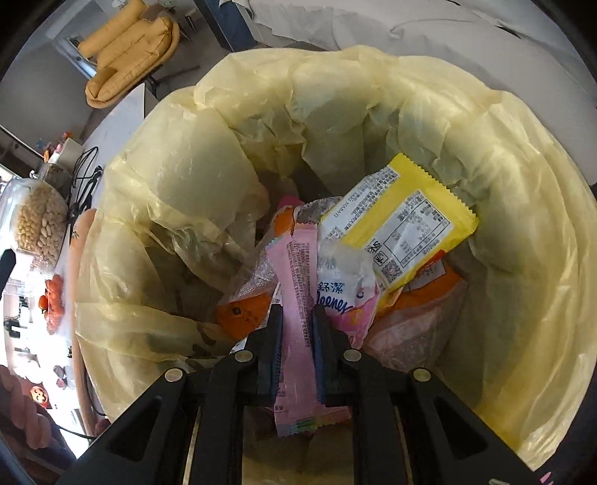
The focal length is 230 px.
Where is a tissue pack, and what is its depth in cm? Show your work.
Location: (343, 295)
Edge pixels: (317, 293), (380, 294)
Size in pixels = √((380 − 317)² + (294 − 293)²) = 63 px
Physical size ≈ 3.0 cm
Distance from the camera = focal length × physical size / size in pixels = 230 × 3.0 / 63 = 11.0 cm
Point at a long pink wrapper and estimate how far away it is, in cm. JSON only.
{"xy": [295, 269], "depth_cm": 10.9}
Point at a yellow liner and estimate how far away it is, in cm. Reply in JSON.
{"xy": [336, 93], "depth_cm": 9.6}
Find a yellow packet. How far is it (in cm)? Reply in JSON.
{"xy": [403, 224], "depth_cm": 10.8}
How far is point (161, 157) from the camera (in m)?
0.093
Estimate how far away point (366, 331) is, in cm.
10.0
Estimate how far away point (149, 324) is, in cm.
9.1
